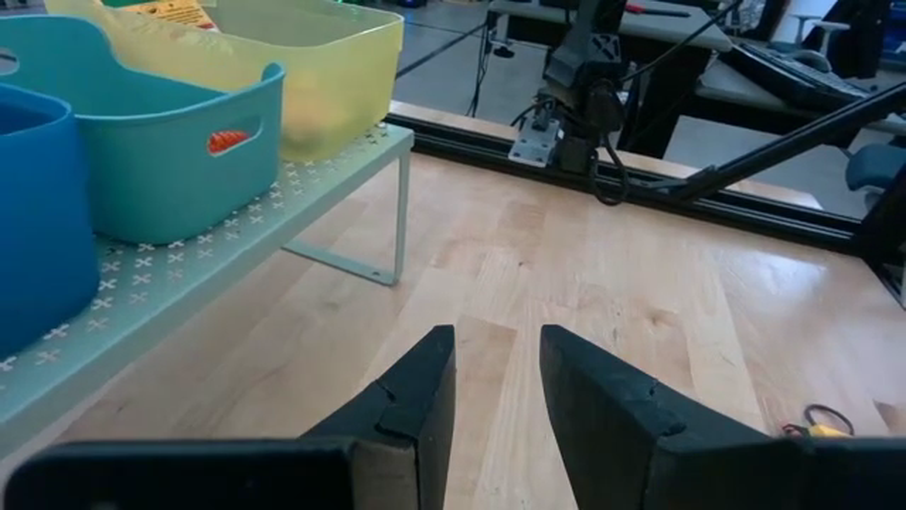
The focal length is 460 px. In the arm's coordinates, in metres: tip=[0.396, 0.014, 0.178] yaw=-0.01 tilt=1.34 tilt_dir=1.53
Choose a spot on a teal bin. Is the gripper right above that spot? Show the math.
Teal bin: at (171, 182)
Going straight down, the gripper lands: below the image
Offset right in the image ~ -0.126 m
Offset up in the image ~ 0.091 m
Image right, in the arm's axes = (cos(yaw), sin(yaw)) = (cos(-0.01), sin(-0.01)) = (1.000, -0.010)
Image up, in the arm's axes = (-sin(yaw), cos(yaw)) = (0.010, 1.000)
Move = offset right * image right + offset up * image up = -0.126 * (1.000, -0.010) + 0.091 * (0.010, 1.000) = (-0.125, 0.092) m
Goal = tip + move = (0.396, 0.014) + (-0.125, 0.092) = (0.271, 0.106) m
Length of the move = sqrt((-0.125)**2 + 0.092**2) = 0.155 m
Lined up (within 0.02 m)? 0.155 >= 0.02, so no
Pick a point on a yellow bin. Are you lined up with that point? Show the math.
Yellow bin: at (331, 98)
Going straight down, the gripper lands: below the image
Offset right in the image ~ -0.085 m
Offset up in the image ~ 0.195 m
Image right, in the arm's axes = (cos(yaw), sin(yaw)) = (cos(-0.01), sin(-0.01)) = (1.000, -0.010)
Image up, in the arm's axes = (-sin(yaw), cos(yaw)) = (0.010, 1.000)
Move = offset right * image right + offset up * image up = -0.085 * (1.000, -0.010) + 0.195 * (0.010, 1.000) = (-0.083, 0.196) m
Goal = tip + move = (0.396, 0.014) + (-0.083, 0.196) = (0.313, 0.210) m
Length of the move = sqrt((-0.083)**2 + 0.196**2) = 0.213 m
Lined up (within 0.02 m)? 0.213 >= 0.02, so no
